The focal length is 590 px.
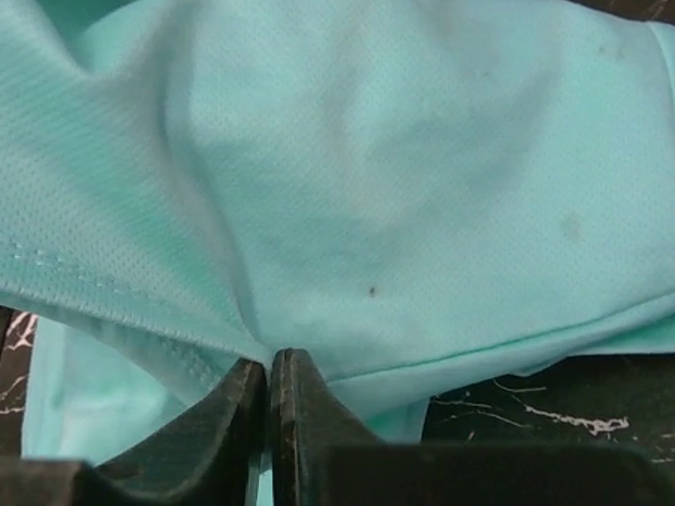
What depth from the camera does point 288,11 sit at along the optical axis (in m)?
0.20

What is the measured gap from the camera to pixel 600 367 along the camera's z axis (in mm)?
170

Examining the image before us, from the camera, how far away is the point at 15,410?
1.016 feet

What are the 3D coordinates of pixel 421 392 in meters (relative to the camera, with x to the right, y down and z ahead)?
(0.025, 0.042, 0.174)

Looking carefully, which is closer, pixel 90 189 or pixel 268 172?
pixel 90 189

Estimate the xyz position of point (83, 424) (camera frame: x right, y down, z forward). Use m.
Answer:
(-0.112, 0.075, 0.248)

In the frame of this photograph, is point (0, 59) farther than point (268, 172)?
No

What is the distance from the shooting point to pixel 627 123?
193 millimetres

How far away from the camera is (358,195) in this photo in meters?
0.19

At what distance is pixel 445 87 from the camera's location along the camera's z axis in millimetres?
200

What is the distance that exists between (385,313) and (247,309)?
0.136ft

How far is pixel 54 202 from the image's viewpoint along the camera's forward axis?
0.476ft

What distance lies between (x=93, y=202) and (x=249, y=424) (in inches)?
3.08

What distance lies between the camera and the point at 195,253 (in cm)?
16.2

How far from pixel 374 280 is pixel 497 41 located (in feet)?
0.31

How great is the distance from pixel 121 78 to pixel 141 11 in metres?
0.03

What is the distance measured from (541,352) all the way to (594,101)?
0.282 ft

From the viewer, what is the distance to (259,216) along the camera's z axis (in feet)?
0.59

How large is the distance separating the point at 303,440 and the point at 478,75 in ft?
0.51

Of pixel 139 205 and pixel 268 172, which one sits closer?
pixel 139 205

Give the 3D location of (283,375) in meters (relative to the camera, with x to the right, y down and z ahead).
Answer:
(-0.011, 0.025, 0.121)
